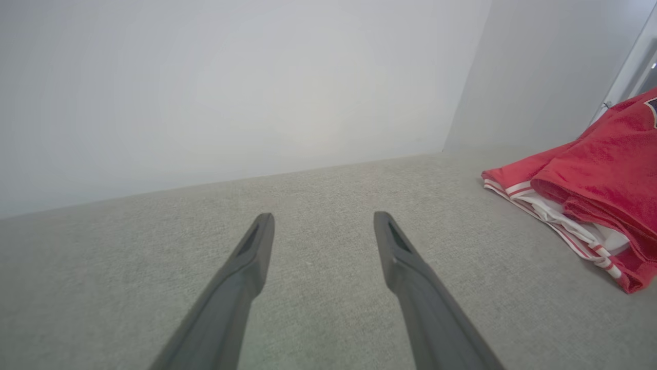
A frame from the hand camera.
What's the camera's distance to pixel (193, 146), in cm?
Approx. 45.4 centimeters
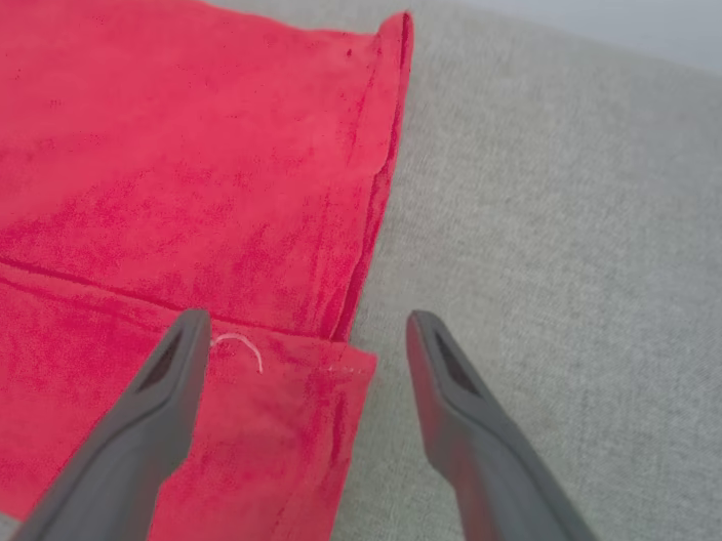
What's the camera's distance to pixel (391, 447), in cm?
Approx. 18.5 centimeters
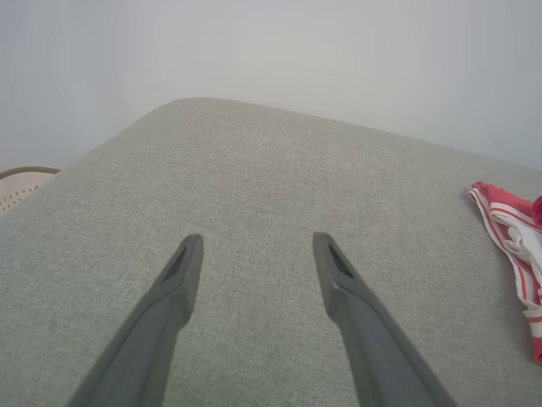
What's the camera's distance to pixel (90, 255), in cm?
Approx. 20.5 centimeters
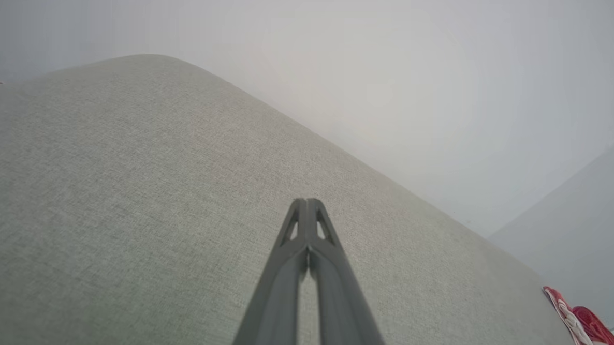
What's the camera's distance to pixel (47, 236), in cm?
Approx. 15.7 centimeters
